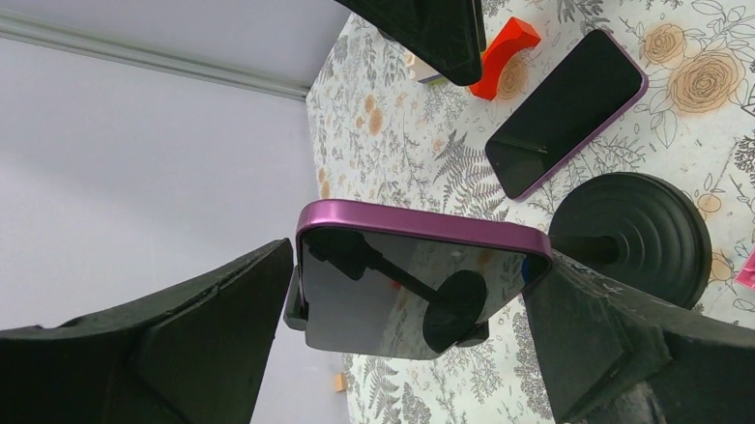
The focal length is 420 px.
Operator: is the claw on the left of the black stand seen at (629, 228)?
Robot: Yes.
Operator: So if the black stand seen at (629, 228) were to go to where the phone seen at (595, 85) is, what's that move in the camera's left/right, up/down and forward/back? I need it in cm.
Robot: left: 0.7, up: 10.8, forward: 3.7
